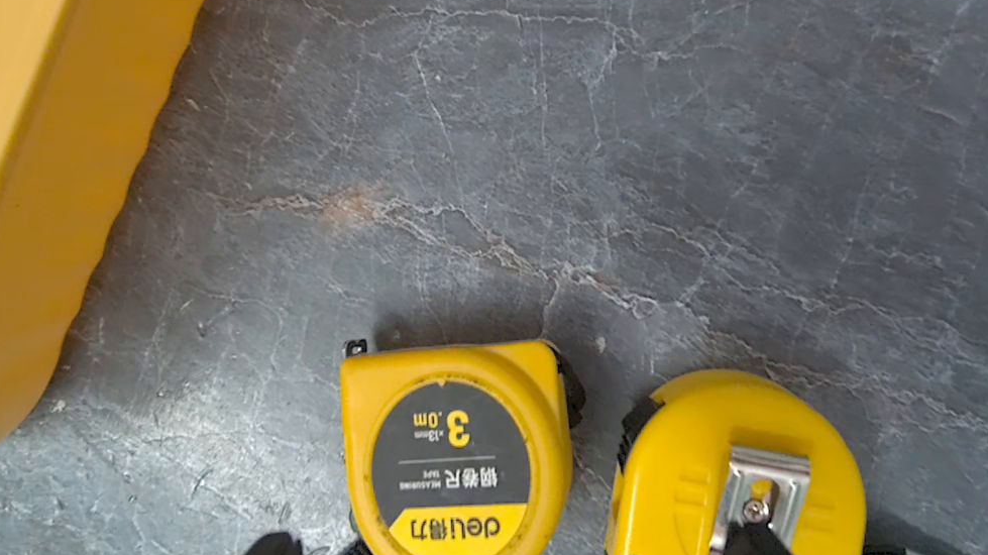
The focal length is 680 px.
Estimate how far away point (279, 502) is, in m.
0.195
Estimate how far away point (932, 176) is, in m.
0.179
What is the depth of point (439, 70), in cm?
19.2
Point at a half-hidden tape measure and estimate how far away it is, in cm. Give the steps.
Pixel: (728, 452)
Opposite edges: (616, 483), (866, 518)
Size in the image = √((866 − 616)² + (518 − 483)²) = 252 px
Physical size ≈ 5.9 cm
Distance = focal length × physical size ÷ size in the image = 680 × 5.9 ÷ 252 = 15.9 cm
